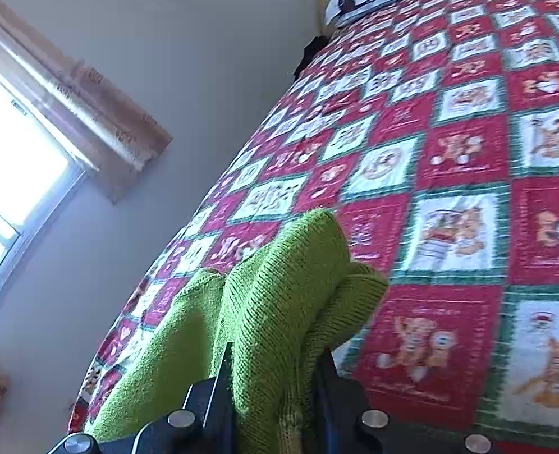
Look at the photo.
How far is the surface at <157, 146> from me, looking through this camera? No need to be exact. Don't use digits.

One hundred thirty-eight centimetres

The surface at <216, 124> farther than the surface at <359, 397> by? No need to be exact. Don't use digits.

One hundred sixty centimetres

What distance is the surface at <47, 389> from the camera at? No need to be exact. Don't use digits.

One hundred one centimetres

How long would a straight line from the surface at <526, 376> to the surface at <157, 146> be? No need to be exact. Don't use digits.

One hundred forty-seven centimetres

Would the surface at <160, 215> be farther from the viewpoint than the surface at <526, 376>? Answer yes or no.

Yes

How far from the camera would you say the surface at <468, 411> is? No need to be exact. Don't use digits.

Fifteen centimetres

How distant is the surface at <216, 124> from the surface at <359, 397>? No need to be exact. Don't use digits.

One hundred seventy-three centimetres

